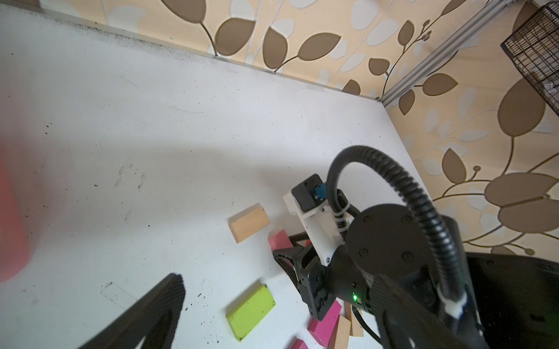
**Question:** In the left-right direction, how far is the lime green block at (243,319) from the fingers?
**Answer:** Estimate: 1.7 inches left.

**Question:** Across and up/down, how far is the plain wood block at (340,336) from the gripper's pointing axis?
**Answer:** The gripper should go 3.7 inches right and 9.9 inches down.

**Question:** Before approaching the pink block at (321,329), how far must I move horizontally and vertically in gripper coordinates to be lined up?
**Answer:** The sideways and vertical offset from the gripper's axis to the pink block at (321,329) is 2.4 inches right and 9.1 inches down.

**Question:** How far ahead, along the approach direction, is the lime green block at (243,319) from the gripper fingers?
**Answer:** About 3.1 inches, forward only.

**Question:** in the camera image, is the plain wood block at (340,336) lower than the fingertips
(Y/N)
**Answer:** Y.

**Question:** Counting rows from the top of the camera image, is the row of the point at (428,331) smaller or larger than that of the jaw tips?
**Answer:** The row number is larger for the point at (428,331).

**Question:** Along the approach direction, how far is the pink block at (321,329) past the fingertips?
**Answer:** 3.8 inches or so.

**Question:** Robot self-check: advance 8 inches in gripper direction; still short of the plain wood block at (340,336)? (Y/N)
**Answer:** N

